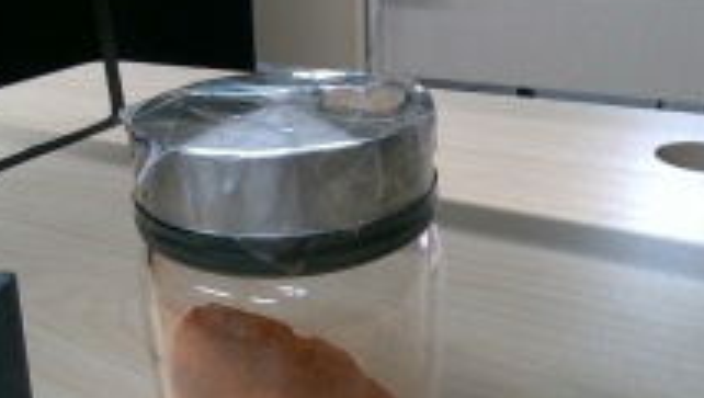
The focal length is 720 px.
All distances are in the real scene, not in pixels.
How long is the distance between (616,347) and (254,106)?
225 mm

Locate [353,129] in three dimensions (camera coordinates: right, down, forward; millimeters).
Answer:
(0, -15, 155)

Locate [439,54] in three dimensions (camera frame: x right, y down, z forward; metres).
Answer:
(0.216, -0.362, 1.854)

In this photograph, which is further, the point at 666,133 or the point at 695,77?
the point at 695,77

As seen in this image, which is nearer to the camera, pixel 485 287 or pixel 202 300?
pixel 202 300

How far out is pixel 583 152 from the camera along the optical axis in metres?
0.573

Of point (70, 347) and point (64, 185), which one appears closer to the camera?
point (70, 347)

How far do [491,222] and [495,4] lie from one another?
138.9 centimetres

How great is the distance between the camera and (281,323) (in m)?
0.159

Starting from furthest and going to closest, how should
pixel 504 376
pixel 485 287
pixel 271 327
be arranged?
pixel 485 287
pixel 504 376
pixel 271 327

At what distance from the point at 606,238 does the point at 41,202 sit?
1.233 ft

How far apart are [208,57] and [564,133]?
44.14 inches

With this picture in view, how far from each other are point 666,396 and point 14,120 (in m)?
0.627

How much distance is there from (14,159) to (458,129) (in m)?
0.374

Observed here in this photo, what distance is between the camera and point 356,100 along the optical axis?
0.176 meters

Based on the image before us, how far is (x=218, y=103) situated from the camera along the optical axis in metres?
0.177

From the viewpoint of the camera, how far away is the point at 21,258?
416mm

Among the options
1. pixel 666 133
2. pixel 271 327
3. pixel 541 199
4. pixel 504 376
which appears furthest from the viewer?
pixel 666 133

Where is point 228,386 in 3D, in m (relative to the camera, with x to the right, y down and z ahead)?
(-0.029, 0.045, 0.166)

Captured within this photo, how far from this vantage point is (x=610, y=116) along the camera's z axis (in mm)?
663

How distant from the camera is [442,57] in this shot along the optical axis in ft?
6.080

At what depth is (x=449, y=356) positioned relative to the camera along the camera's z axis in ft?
1.038

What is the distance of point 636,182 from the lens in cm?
51.2
